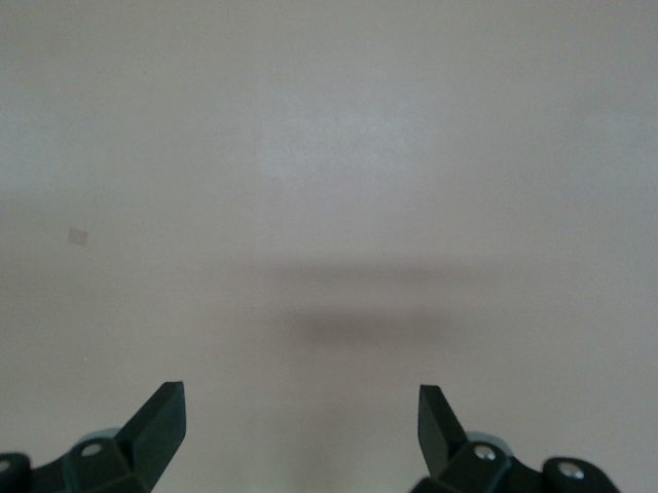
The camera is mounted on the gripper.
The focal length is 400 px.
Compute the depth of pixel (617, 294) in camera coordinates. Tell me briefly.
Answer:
I'd say 22.4 inches.
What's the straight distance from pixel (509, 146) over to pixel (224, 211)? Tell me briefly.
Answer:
Around 16.3 inches.
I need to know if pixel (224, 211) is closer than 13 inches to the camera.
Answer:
no
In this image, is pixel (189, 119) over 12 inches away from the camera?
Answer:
yes
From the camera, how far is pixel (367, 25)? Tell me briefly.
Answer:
It's 21.1 inches away.
